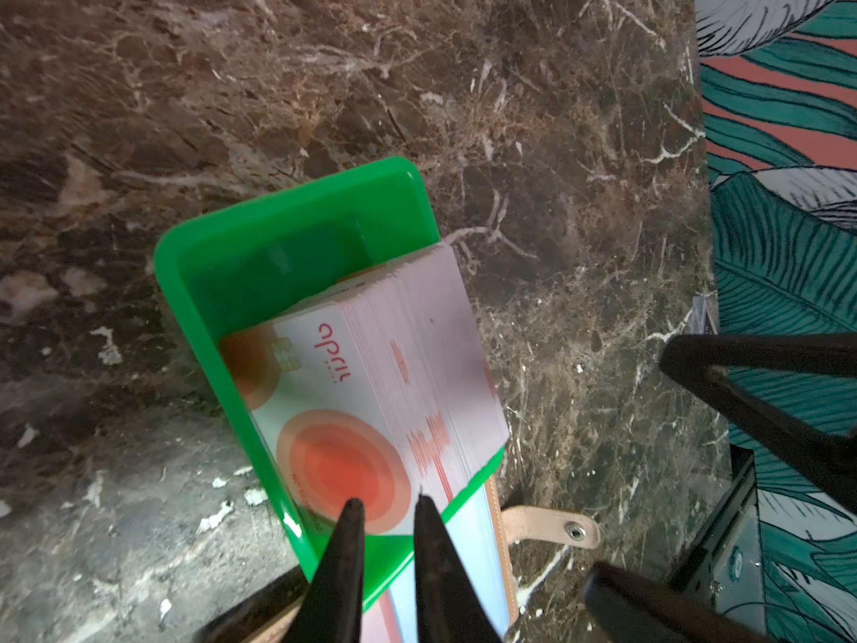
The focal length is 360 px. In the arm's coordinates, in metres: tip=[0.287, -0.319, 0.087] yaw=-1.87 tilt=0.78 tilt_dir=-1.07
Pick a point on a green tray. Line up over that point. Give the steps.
Green tray: pixel (258, 255)
Where the gripper would land: (321, 469)
Offset right in the image: about -0.017 m
Offset up in the image: about 0.074 m
Image right, in the arm's axes = (cos(yaw), sin(yaw)) = (cos(-1.87), sin(-1.87)) = (-0.295, -0.956)
Image up, in the arm's axes = (-sin(yaw), cos(yaw)) = (0.956, -0.295)
Move = offset right * image right + offset up * image up = -0.017 * (-0.295, -0.956) + 0.074 * (0.956, -0.295) = (0.076, -0.006) m
Goal = tip + move = (0.287, -0.319) + (0.076, -0.006) = (0.363, -0.325) m
Length of the move = sqrt(0.076^2 + (-0.006)^2) = 0.076 m
Already lined up (within 0.02 m)? 0.076 >= 0.02, so no
